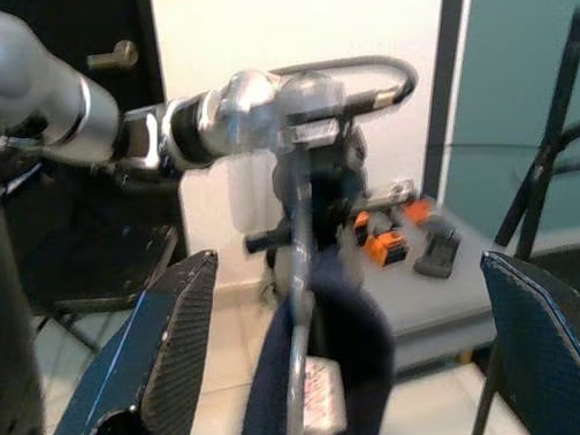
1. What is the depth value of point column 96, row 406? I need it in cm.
6.9 cm
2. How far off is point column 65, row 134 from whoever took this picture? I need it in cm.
36.7 cm
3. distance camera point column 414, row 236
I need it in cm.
116.2 cm
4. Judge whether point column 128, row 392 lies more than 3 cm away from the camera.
yes
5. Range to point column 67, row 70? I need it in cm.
36.0 cm
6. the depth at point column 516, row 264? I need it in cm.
9.8 cm
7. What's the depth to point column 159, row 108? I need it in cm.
43.9 cm
